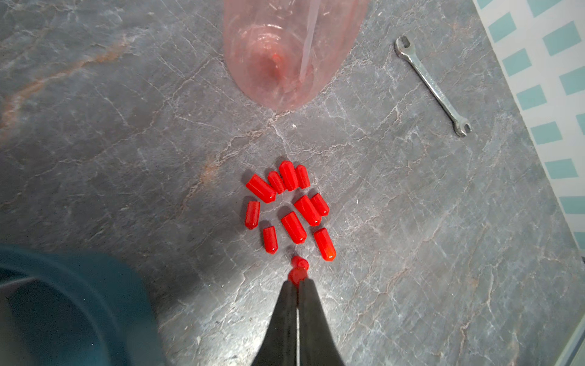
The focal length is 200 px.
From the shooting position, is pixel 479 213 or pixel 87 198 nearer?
pixel 87 198

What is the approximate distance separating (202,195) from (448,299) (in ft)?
0.812

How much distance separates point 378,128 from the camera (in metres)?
0.207

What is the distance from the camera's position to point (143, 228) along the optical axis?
13.0 cm

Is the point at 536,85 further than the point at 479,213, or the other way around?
the point at 536,85

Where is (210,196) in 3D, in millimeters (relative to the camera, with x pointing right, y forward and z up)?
(-60, 146, -12)

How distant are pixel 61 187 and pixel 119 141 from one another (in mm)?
38

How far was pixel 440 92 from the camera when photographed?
24.0cm

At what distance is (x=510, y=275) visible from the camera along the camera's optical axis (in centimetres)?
23.9

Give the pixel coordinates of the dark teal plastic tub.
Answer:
[63, 301]

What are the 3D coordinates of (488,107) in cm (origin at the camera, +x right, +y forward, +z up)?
(26.7, 28.0, 9.1)

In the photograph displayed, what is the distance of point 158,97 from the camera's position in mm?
145

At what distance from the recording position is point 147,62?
146mm

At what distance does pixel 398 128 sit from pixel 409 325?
0.581ft

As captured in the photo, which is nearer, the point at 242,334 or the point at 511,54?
the point at 242,334

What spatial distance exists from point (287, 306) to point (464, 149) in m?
0.282

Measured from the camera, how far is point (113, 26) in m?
0.142

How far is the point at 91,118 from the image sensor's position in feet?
0.428
